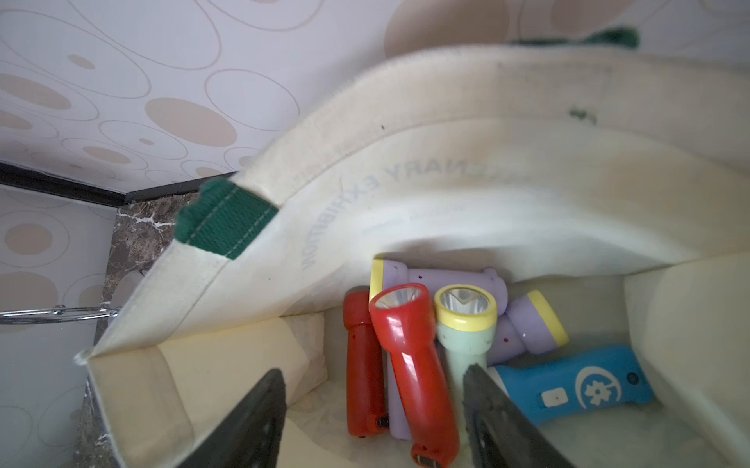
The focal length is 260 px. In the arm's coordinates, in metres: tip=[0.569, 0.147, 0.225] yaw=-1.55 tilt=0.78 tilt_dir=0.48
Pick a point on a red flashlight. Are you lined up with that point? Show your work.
Red flashlight: pixel (409, 351)
Where the gripper would land if lowered straight down: (429, 341)
Gap right in the picture ~ -0.013 m
Gap up in the picture ~ -0.007 m
Picture right, in the arm's axes = (cos(yaw), sin(yaw)) = (cos(-1.55), sin(-1.55)) = (0.021, -1.000)
Picture up, in the arm's axes = (-sin(yaw), cos(yaw)) = (1.000, 0.021)
Move = gap right * picture right + gap up * picture up = -0.013 * (0.021, -1.000) + (-0.007) * (1.000, 0.021) = (-0.007, 0.013) m
Goal = tip + move = (0.569, 0.147) + (-0.007, 0.013) = (0.562, 0.160) m
Length of the move = sqrt((-0.007)**2 + 0.013**2) = 0.015 m
Lined up (within 0.02 m)? 0.015 < 0.02, so yes
